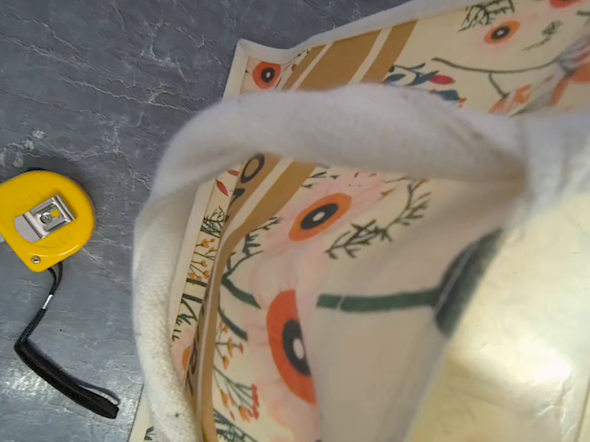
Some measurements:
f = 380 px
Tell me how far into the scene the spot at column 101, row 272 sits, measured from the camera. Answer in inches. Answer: 12.1 inches.
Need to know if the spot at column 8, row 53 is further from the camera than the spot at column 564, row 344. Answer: Yes.
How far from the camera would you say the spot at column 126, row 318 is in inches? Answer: 12.3 inches.
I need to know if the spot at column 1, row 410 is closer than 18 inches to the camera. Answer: Yes.
